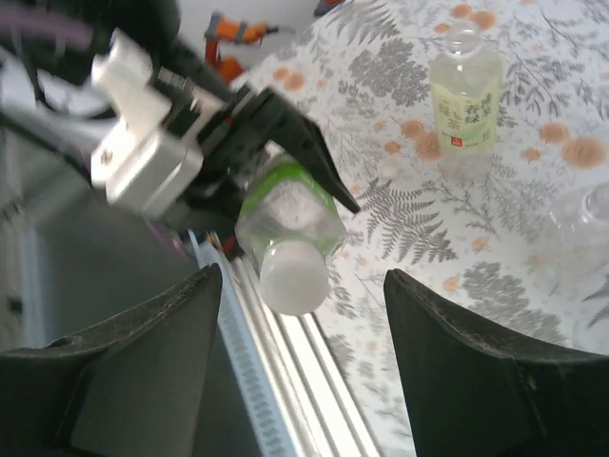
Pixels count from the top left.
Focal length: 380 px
Question: gripper to the yellowish bottle at (466, 95): go left or go right?
Answer: right

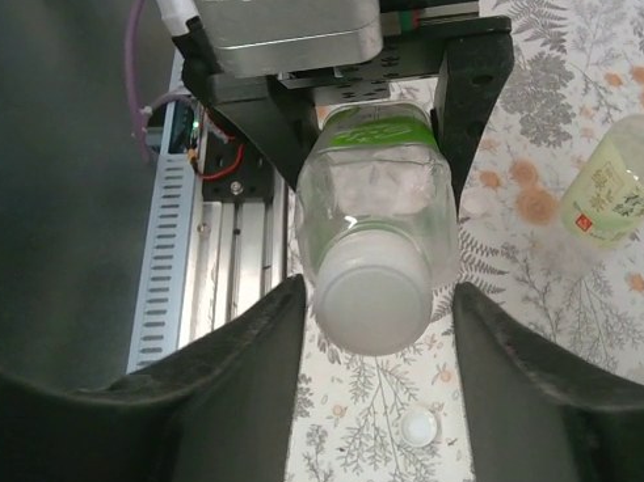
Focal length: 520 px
Question: gripper to the loose cap at (417, 427): go left or go right?
Answer: right

